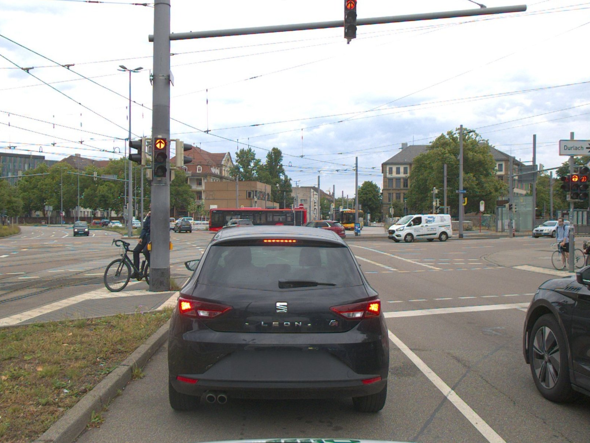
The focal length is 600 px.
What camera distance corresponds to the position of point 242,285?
13.8ft

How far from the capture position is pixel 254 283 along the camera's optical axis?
4.33m

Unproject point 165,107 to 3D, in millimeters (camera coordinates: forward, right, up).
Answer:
(12807, -2804, 2348)

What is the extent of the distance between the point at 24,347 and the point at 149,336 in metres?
1.39

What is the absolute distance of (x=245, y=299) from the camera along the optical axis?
420cm

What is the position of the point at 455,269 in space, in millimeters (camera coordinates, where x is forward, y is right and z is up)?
(21329, 5709, -1611)

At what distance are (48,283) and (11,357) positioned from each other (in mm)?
9992

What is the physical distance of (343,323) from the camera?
4245 mm

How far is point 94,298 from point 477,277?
11357 millimetres

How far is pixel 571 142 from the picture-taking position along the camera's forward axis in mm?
20205

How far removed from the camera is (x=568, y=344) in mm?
5029

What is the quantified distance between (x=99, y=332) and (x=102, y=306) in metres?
3.19

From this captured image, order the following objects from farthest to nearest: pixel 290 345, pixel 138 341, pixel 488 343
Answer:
1. pixel 488 343
2. pixel 138 341
3. pixel 290 345

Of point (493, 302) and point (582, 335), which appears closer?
point (582, 335)

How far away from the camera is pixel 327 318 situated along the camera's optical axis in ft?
13.7

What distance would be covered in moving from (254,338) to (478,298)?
975cm

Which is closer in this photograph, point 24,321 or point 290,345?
point 290,345

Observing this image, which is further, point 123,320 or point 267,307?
point 123,320

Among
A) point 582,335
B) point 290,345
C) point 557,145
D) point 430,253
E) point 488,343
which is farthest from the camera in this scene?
point 430,253

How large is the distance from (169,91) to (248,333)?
972 cm

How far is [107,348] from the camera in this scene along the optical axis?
257 inches

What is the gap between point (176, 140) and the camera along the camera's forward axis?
12960mm

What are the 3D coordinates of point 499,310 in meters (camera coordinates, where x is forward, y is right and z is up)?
(10.85, 3.68, -1.53)
